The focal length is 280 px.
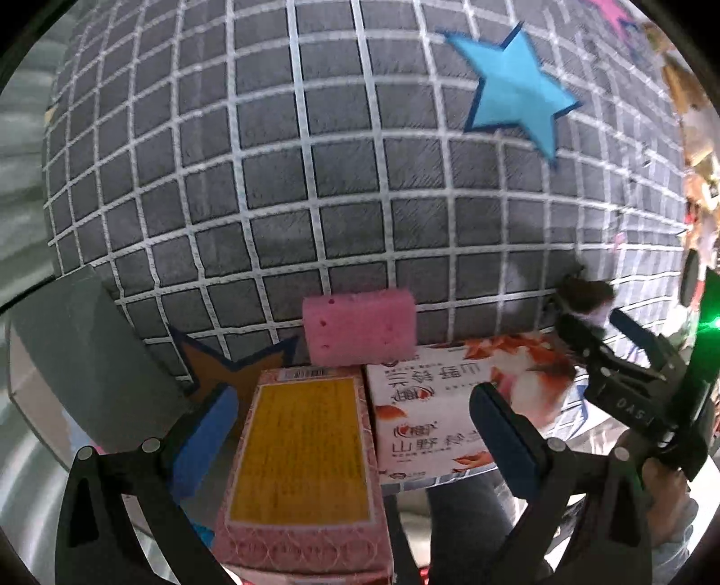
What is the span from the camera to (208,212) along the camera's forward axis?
15.9 centimetres

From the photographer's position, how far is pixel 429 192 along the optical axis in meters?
0.16

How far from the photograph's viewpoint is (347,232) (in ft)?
0.57

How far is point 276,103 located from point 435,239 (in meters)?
0.14

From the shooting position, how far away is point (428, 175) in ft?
0.52

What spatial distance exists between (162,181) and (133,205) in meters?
0.04

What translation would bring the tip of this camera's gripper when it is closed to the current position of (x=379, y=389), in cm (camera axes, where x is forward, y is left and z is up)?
(4.7, -1.8, -2.1)

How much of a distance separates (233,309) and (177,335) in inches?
2.52

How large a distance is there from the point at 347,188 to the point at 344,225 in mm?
24

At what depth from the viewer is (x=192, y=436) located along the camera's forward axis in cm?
7.2

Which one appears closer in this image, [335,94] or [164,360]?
[335,94]

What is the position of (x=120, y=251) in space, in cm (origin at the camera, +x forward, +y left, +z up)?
(16.3, 19.1, 4.5)

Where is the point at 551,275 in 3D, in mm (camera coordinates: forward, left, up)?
(192, -171, 26)

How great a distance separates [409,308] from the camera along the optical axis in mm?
187

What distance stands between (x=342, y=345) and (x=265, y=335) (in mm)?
61

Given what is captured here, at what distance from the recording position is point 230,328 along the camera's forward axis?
0.20 m

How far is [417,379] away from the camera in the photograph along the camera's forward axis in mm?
182

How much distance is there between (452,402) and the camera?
16.3cm

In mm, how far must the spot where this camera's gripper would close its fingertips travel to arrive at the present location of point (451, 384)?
82

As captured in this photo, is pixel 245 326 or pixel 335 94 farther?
pixel 245 326

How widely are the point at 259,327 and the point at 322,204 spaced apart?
0.339 ft

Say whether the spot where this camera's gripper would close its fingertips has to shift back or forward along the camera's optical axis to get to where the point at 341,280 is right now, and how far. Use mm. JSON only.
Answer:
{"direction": "forward", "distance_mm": 58}

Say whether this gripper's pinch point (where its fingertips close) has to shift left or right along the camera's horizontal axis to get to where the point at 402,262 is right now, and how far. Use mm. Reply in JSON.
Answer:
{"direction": "right", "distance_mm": 34}

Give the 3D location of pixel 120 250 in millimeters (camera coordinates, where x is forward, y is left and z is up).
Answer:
(163, 191, 45)
